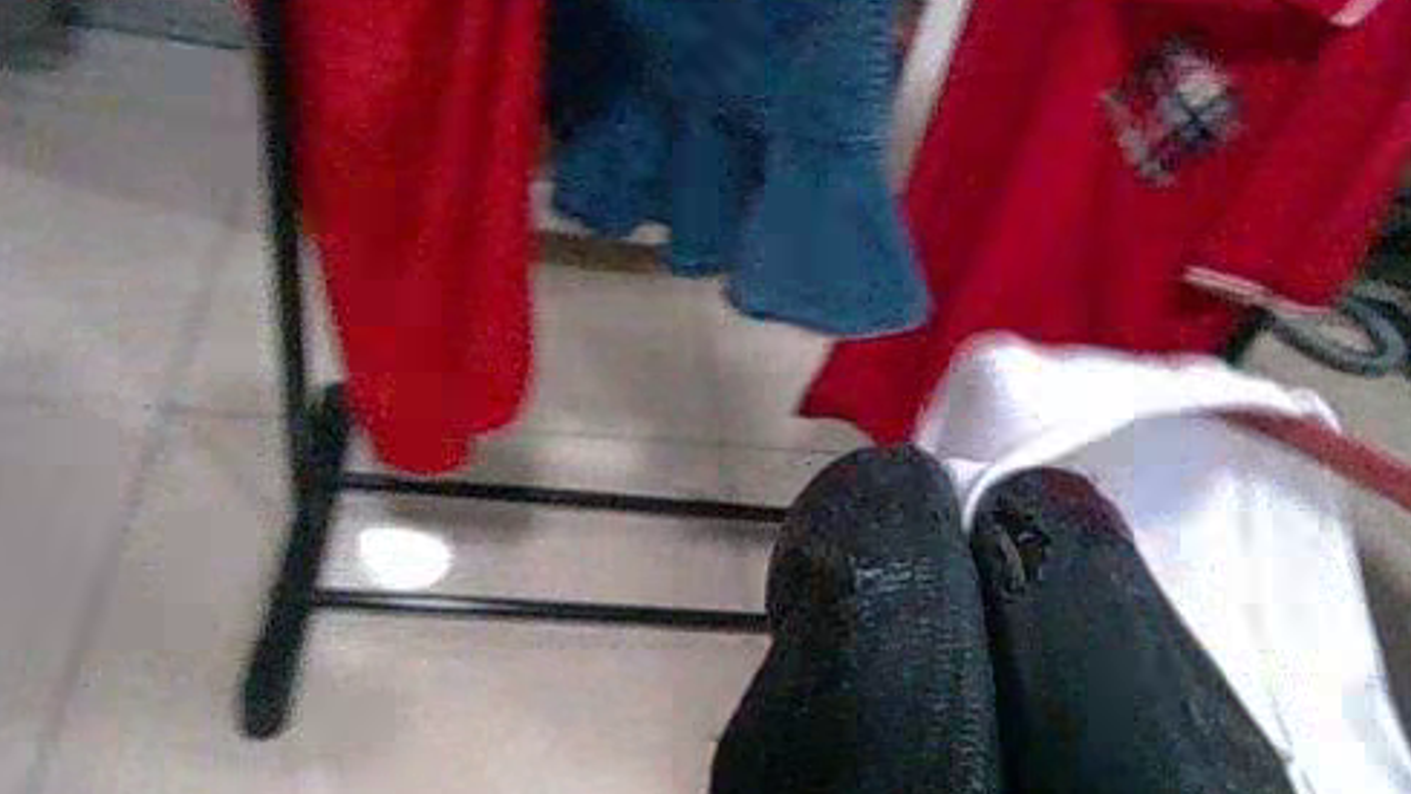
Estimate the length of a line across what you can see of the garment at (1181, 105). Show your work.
Physical span ≈ 31.1 cm
Opposite edges: (954, 60), (1410, 152)
Span in the image = √((1410 − 954)² + (152 − 60)²) = 465 px
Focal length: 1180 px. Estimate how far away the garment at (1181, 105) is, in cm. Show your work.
Distance = focal length × physical span / span in the image = 1180 × 31.1 / 465 = 78.9 cm
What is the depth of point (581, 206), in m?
0.795
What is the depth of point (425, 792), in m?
0.881
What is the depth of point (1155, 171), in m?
0.821
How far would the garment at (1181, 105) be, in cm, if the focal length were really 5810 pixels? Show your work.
Distance = focal length × physical span / span in the image = 5810 × 31.1 / 465 = 388.6 cm
